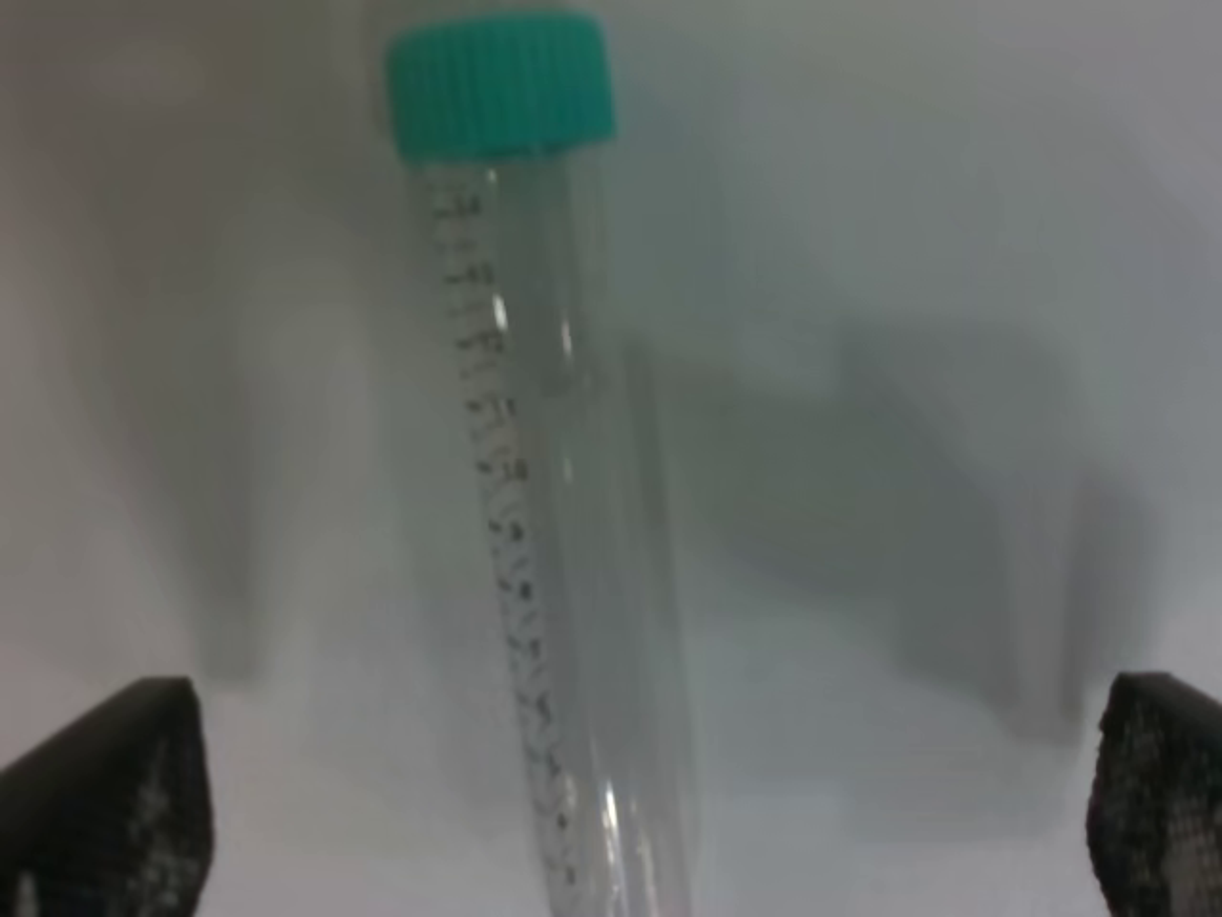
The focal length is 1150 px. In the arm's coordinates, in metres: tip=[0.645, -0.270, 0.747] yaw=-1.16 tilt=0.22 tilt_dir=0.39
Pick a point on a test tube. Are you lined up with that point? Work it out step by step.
Test tube: at (545, 480)
Where the gripper would land: (644, 690)
Offset right in the image ≈ -0.012 m
Offset up in the image ≈ 0.026 m
Image right, in the arm's axes = (cos(yaw), sin(yaw)) = (cos(-1.16), sin(-1.16)) = (0.399, -0.917)
Image up, in the arm's axes = (-sin(yaw), cos(yaw)) = (0.917, 0.399)
Move = offset right · image right + offset up · image up = -0.012 · (0.399, -0.917) + 0.026 · (0.917, 0.399) = (0.019, 0.021) m
New position = tip + move = (0.645, -0.270) + (0.019, 0.021) = (0.664, -0.249) m
Length of the move = √(0.019² + 0.021²) = 0.028 m
Lined up (within 0.02 m)? 0.028 ≥ 0.02, so no
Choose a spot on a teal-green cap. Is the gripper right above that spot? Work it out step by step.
Teal-green cap: at (501, 86)
Where the gripper would land: (644, 690)
Offset right in the image ≈ -0.015 m
Offset up in the image ≈ 0.069 m
Image right, in the arm's axes = (cos(yaw), sin(yaw)) = (cos(-1.16), sin(-1.16)) = (0.399, -0.917)
Image up, in the arm's axes = (-sin(yaw), cos(yaw)) = (0.917, 0.399)
Move = offset right · image right + offset up · image up = -0.015 · (0.399, -0.917) + 0.069 · (0.917, 0.399) = (0.057, 0.041) m
New position = tip + move = (0.645, -0.270) + (0.057, 0.041) = (0.702, -0.229) m
Length of the move = √(0.057² + 0.041²) = 0.070 m
Lined up (within 0.02 m)? 0.070 ≥ 0.02, so no
